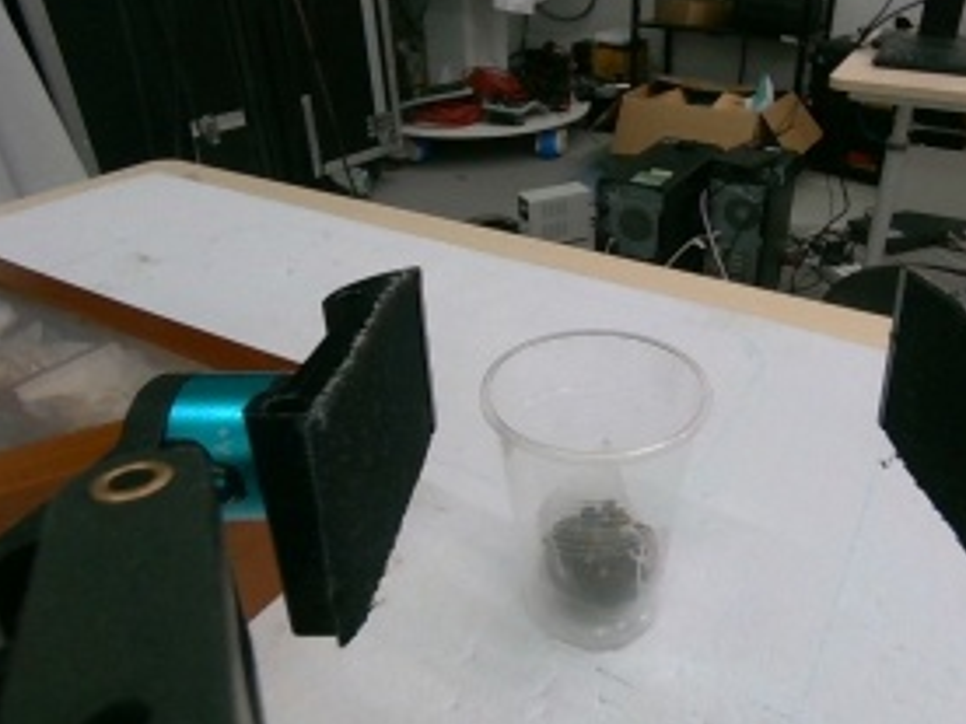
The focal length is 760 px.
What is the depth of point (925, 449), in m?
0.100
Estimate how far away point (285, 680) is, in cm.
25.0
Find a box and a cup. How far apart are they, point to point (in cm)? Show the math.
Box: at (673, 110), depth: about 258.0 cm
Cup: at (596, 396), depth: about 26.2 cm
Offset across the image: about 91.6 cm
Depth offset = 258.0 - 26.2 = 231.8 cm
Total distance = sqrt(offset across the image^2 + depth offset^2) = sqrt(91.6^2 + 231.8^2) = 249.2 cm
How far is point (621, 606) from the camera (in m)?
0.250
